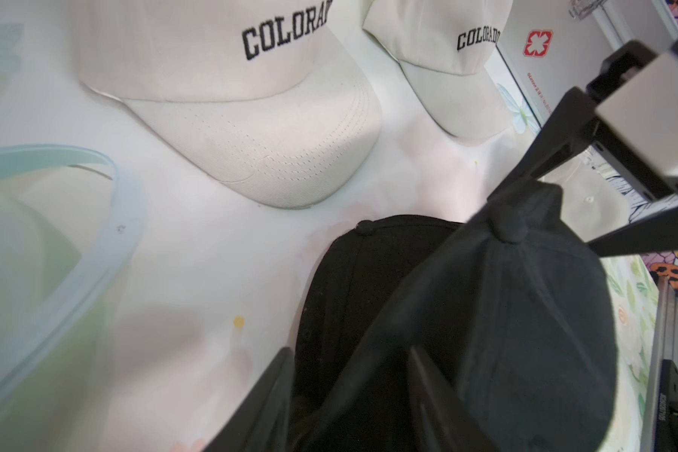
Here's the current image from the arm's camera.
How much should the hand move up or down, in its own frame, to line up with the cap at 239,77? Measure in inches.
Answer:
Up: 3.5 inches.
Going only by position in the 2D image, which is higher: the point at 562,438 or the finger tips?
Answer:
The finger tips.
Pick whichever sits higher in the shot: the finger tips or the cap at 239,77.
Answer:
The cap at 239,77.
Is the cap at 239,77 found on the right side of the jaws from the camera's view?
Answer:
Nope.
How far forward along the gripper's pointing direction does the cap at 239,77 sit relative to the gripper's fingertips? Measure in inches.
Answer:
Roughly 4.6 inches.
